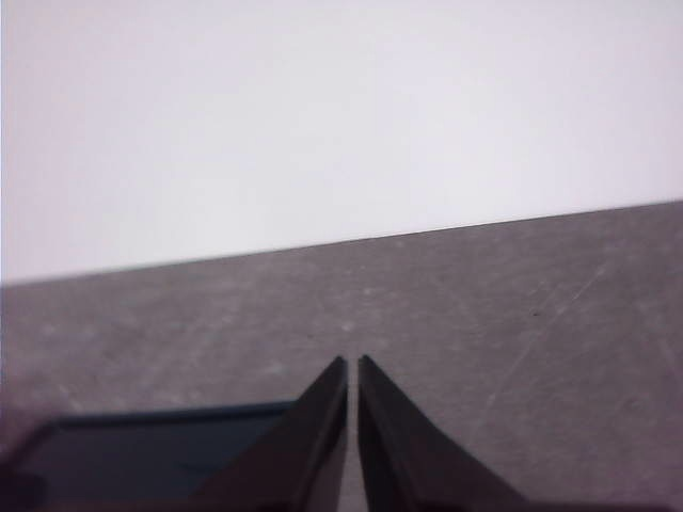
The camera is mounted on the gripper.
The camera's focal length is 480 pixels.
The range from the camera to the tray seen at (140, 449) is 14 in.
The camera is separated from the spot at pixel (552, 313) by 18 in.
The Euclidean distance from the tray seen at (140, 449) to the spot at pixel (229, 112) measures 19 in.
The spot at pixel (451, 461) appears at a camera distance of 3 in.
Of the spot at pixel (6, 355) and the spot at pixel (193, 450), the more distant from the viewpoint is the spot at pixel (6, 355).
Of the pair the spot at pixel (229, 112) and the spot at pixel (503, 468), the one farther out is the spot at pixel (229, 112).
